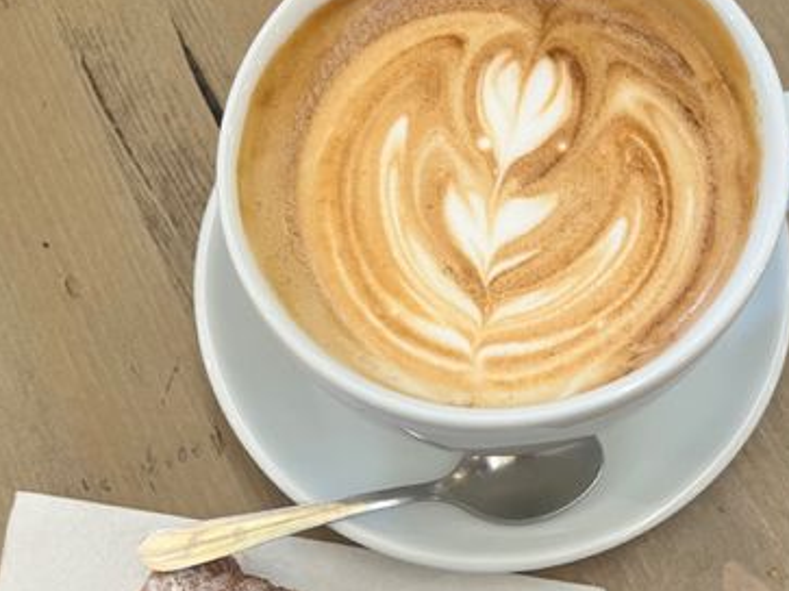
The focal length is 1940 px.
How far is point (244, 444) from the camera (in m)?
0.458
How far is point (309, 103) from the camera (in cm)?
40.8
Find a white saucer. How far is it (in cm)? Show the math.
Location: (387, 455)
Edges: (227, 416), (744, 442)
Span in the image = √((744 - 227)² + (442 - 416)²) = 518 px
Physical span ≈ 12.1 cm
Distance from the camera = focal length · physical span / span in the image = 1940 · 12.1 / 518 = 45.3 cm
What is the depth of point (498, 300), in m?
0.401
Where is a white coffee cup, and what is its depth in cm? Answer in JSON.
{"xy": [785, 183], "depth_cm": 39.2}
